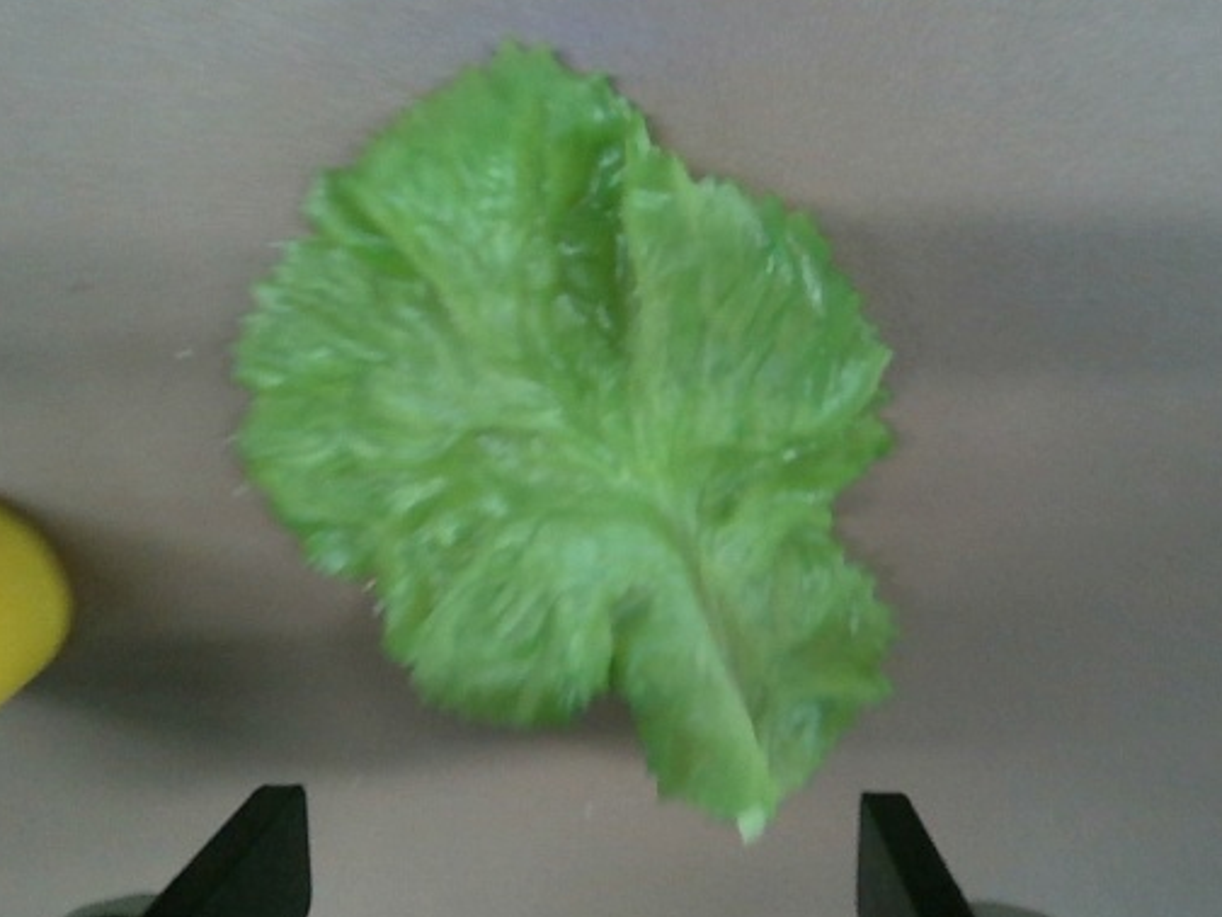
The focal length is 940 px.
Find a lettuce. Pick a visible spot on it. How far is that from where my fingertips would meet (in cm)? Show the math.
Where the fingertips would meet: pixel (592, 814), depth ≈ 16.4 cm
Lettuce: pixel (558, 377), depth ≈ 17.1 cm
Forward = object depth − fingertip depth = 17.1 − 16.4 = 0.7 cm
Right of the fingertips ≈ -0.6 cm
Down from the fingertips ≈ -7.7 cm
Distance = √(forward² + right² + down²) = √(0.7² + (-0.6)² + (-7.7)²) = 7.8 cm
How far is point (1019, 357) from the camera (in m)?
0.190
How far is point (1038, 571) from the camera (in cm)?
20.6
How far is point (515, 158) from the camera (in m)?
0.156
